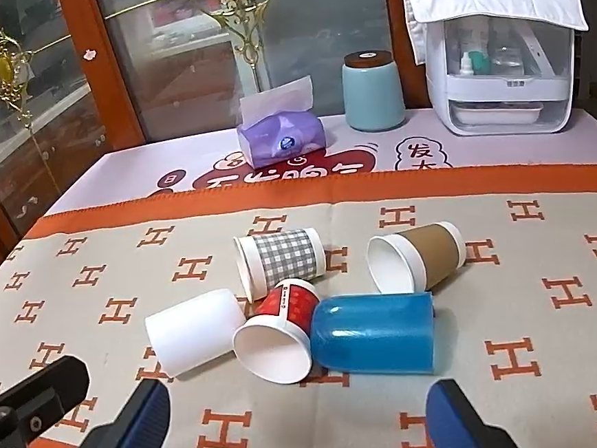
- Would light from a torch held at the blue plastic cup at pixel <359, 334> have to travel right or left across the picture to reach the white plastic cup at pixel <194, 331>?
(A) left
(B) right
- A
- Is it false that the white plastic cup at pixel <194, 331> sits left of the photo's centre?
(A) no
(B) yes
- A
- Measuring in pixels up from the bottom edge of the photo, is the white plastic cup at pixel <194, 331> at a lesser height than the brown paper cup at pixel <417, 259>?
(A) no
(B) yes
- B
